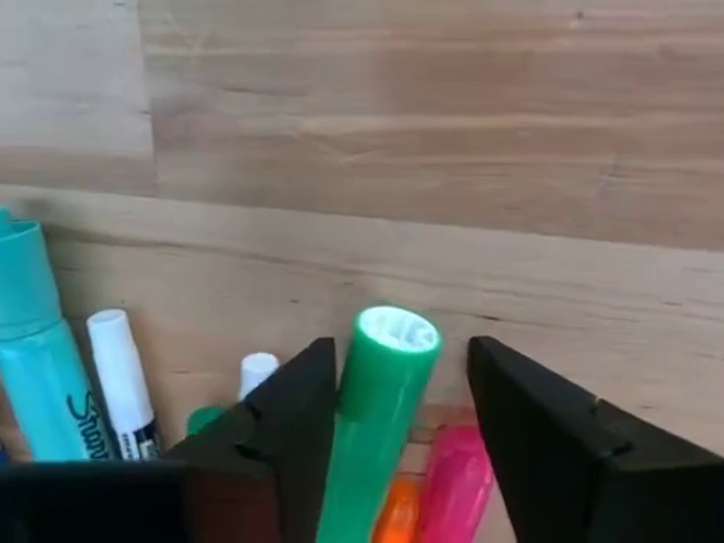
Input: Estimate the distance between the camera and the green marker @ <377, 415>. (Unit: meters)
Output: ~0.097 meters
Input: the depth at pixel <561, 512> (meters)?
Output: ~0.068 meters
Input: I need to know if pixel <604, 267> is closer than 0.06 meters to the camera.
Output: No
